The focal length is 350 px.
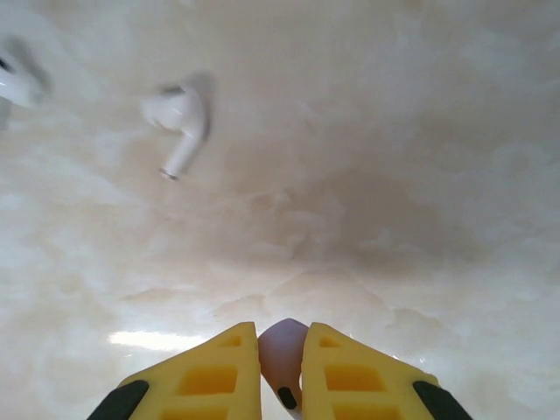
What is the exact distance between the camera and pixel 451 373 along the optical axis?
13.4 cm

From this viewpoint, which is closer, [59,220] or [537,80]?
[537,80]

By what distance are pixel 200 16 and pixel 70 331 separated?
0.14 m

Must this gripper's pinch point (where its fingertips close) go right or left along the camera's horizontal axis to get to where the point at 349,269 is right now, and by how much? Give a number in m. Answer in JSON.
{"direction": "right", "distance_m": 0.026}

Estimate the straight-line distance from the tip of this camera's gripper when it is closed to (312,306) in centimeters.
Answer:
4.4

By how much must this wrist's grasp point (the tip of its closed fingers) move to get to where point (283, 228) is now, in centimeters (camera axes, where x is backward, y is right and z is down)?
(-4.0, 0.1, -2.9)

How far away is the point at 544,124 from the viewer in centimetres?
12.0

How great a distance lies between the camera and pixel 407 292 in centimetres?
13.2

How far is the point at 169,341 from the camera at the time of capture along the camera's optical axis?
0.14m

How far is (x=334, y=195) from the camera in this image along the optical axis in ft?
0.43

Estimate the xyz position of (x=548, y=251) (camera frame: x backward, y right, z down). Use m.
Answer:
(-0.125, 0.098, 0.014)

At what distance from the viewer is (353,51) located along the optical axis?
0.12m

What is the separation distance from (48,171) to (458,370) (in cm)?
18.2

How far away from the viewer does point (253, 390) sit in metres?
0.06

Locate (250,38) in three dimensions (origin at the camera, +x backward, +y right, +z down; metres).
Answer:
(-0.126, -0.011, -0.064)

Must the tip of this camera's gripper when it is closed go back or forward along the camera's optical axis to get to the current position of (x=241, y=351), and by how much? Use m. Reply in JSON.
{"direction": "back", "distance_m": 0.018}

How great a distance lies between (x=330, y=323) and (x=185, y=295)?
0.196 feet

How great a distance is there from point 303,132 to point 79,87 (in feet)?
0.29

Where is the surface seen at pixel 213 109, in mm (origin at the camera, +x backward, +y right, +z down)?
(-130, -25, -39)

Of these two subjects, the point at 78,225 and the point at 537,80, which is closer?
the point at 537,80

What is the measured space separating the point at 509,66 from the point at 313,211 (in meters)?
0.09

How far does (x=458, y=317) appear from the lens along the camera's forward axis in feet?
0.43

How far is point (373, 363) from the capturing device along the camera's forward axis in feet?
0.23

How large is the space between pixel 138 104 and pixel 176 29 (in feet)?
0.10
